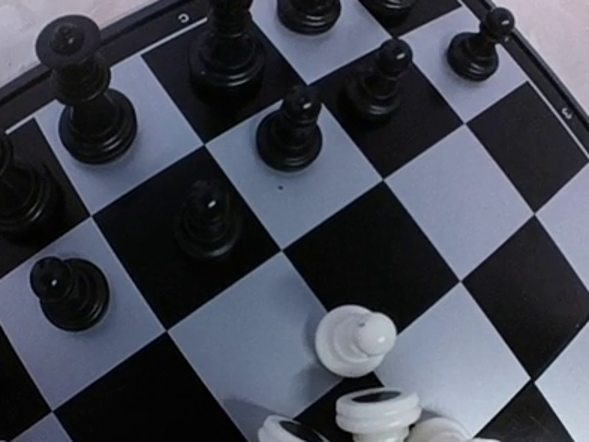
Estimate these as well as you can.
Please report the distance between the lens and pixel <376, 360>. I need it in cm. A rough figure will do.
11 centimetres
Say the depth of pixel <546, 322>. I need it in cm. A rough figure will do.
13 centimetres
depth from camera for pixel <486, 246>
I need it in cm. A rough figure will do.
13 centimetres
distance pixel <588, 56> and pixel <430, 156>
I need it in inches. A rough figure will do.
4 inches
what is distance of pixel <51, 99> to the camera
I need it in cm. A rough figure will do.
12 centimetres
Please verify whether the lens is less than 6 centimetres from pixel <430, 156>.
Nope
